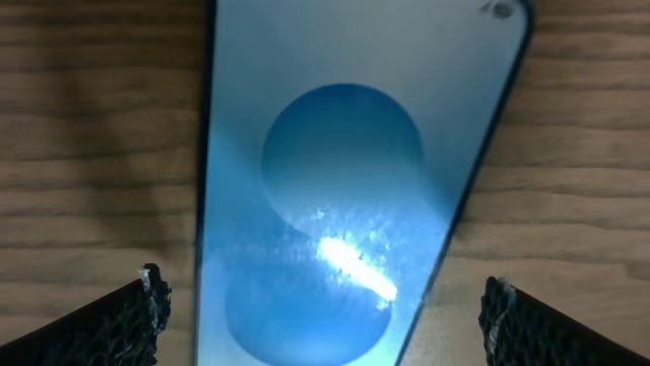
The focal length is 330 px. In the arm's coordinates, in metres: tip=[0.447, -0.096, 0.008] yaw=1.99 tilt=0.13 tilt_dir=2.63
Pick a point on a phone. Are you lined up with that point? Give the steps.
Phone: pixel (358, 85)
Going straight down, the gripper lands at: (320, 268)
Offset right in the picture ≈ 0.009 m
Offset up in the picture ≈ 0.058 m
Picture right, in the arm's axes = (cos(yaw), sin(yaw)) = (cos(1.99), sin(1.99)) = (-0.407, 0.913)
Picture up, in the arm's axes = (-sin(yaw), cos(yaw)) = (-0.913, -0.407)
Move = offset right × picture right + offset up × picture up = 0.009 × (-0.407, 0.913) + 0.058 × (-0.913, -0.407) = (-0.057, -0.015) m
New position = tip + move = (0.447, -0.096) + (-0.057, -0.015) = (0.390, -0.111) m
Length of the move = √((-0.057)² + (-0.015)²) = 0.059 m
Lined up (within 0.02 m)? 0.059 ≥ 0.02, so no
